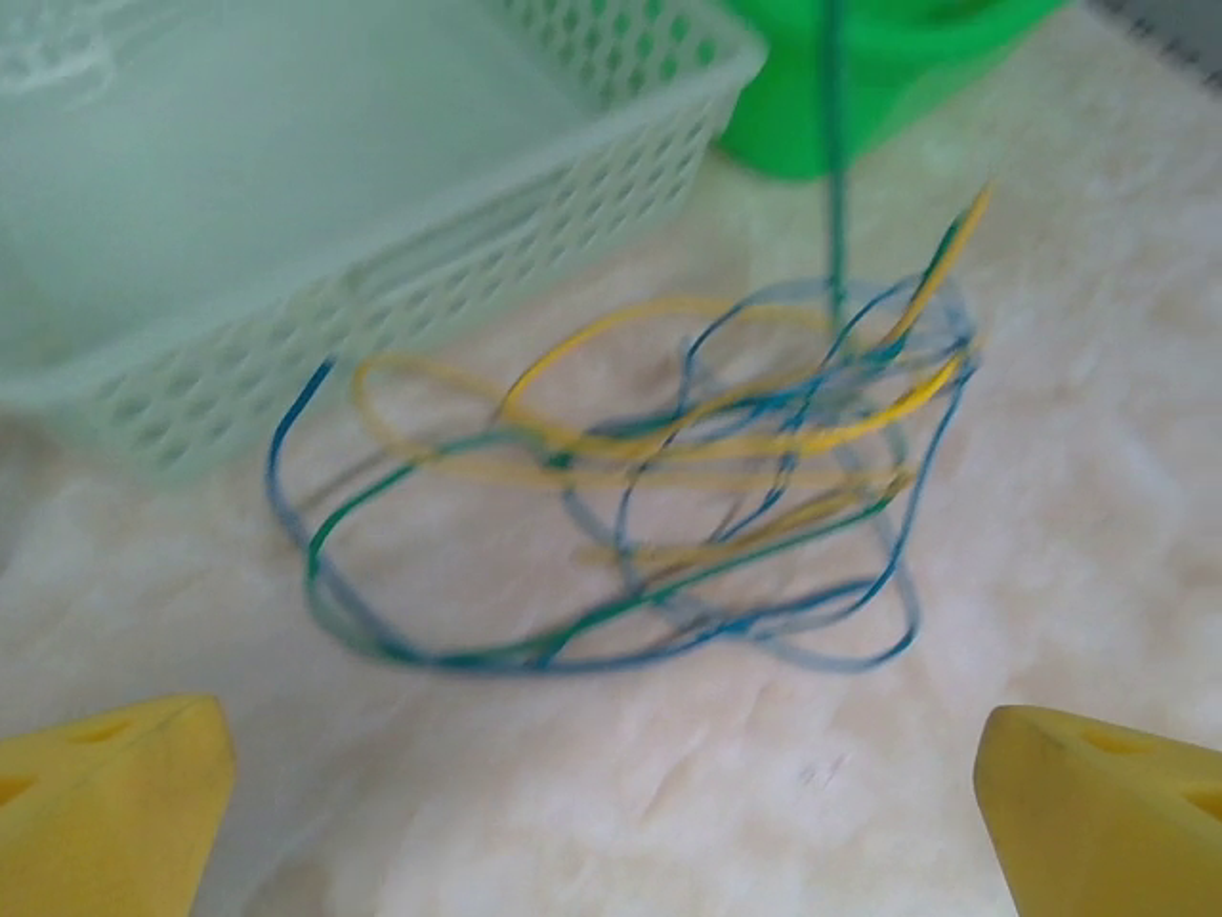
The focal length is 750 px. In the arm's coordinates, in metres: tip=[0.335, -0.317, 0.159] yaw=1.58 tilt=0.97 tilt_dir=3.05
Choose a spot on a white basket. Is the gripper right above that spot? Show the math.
White basket: pixel (256, 190)
Going straight down, the gripper lands at: (530, 816)
Gap right in the picture ≈ -0.124 m
Gap up in the picture ≈ 0.228 m
Picture right, in the arm's axes = (cos(yaw), sin(yaw)) = (cos(1.58), sin(1.58)) = (-0.009, 1.000)
Picture up, in the arm's axes = (-sin(yaw), cos(yaw)) = (-1.000, -0.009)
Move = gap right · picture right + gap up · picture up = -0.124 · (-0.009, 1.000) + 0.228 · (-1.000, -0.009) = (-0.227, -0.126) m
Target = tip + move = (0.335, -0.317) + (-0.227, -0.126) = (0.108, -0.443) m
Length of the move = √((-0.227)² + (-0.126)²) = 0.260 m
Lined up (within 0.02 m)? 0.260 ≥ 0.02, so no
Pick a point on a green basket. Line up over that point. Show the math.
Green basket: pixel (913, 52)
Going straight down, the gripper lands at: (530, 816)
Gap right in the picture ≈ 0.107 m
Gap up in the picture ≈ 0.221 m
Picture right, in the arm's axes = (cos(yaw), sin(yaw)) = (cos(1.58), sin(1.58)) = (-0.009, 1.000)
Picture up, in the arm's axes = (-sin(yaw), cos(yaw)) = (-1.000, -0.009)
Move = gap right · picture right + gap up · picture up = 0.107 · (-0.009, 1.000) + 0.221 · (-1.000, -0.009) = (-0.222, 0.105) m
Target = tip + move = (0.335, -0.317) + (-0.222, 0.105) = (0.113, -0.212) m
Length of the move = √((-0.222)² + 0.105²) = 0.246 m
Lined up before the move (within 0.02 m)? 0.246 ≥ 0.02, so no
